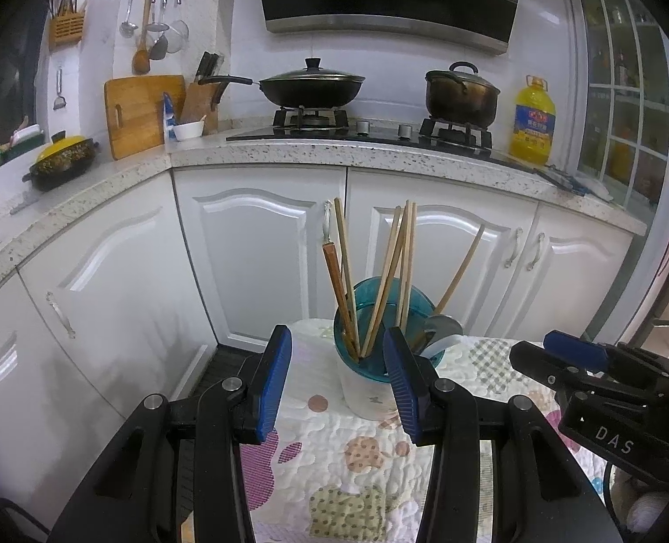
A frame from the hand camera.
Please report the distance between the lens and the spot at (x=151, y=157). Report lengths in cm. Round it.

50 centimetres.

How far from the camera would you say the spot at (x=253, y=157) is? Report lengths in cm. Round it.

51 centimetres.

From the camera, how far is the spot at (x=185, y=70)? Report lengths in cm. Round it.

75 centimetres.

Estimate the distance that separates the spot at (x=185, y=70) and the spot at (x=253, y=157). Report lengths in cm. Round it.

77 centimetres.

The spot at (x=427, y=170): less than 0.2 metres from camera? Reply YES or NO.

NO.

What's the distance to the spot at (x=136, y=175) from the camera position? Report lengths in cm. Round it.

43 centimetres.

